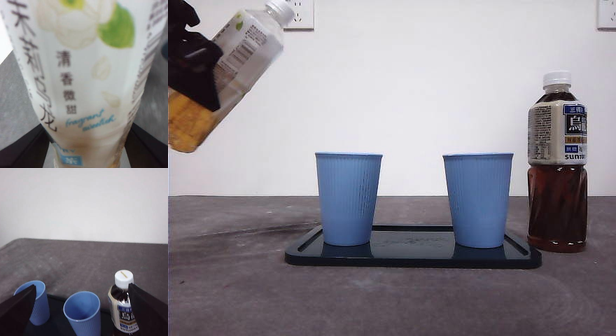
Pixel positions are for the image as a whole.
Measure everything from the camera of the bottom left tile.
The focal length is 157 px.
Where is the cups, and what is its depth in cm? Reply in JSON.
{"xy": [83, 313], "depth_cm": 40.4}
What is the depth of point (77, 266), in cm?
67.0
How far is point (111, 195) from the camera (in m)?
0.688
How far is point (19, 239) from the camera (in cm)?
105.6
